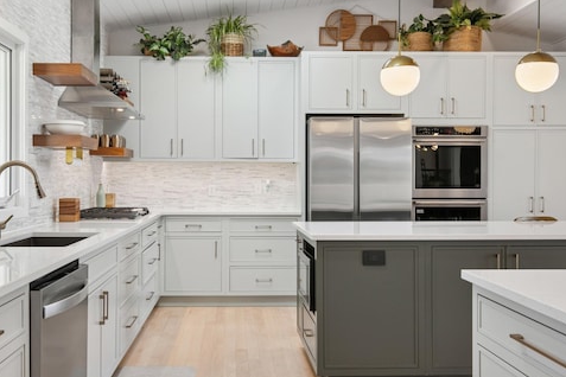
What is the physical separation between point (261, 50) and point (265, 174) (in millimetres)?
1294

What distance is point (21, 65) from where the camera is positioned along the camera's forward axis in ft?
11.2

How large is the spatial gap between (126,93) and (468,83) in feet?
10.6

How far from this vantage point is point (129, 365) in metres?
3.59

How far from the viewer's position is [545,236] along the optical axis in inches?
128

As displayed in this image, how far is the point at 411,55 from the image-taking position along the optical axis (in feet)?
17.7

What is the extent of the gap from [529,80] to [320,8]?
2892 millimetres

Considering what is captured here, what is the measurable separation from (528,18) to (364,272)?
3630 mm

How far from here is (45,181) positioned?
152 inches

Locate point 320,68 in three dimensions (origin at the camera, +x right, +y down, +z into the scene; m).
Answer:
(0.36, -1.14, 5.32)

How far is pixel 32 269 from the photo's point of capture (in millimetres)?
1827

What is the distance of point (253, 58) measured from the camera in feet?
18.3

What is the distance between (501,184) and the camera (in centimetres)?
546

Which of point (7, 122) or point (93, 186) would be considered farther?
point (93, 186)

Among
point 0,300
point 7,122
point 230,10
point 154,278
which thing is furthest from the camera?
point 230,10

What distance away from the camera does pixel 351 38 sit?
231 inches

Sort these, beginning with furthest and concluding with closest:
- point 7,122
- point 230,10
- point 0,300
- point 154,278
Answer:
point 230,10
point 154,278
point 7,122
point 0,300

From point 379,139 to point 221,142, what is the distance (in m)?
1.56

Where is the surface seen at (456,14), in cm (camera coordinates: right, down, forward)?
(167, -167, 546)

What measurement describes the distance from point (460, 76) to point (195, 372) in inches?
147

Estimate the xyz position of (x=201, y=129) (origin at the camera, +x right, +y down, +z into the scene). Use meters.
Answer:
(-0.82, -0.59, 5.57)

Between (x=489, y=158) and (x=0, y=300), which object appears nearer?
(x=0, y=300)
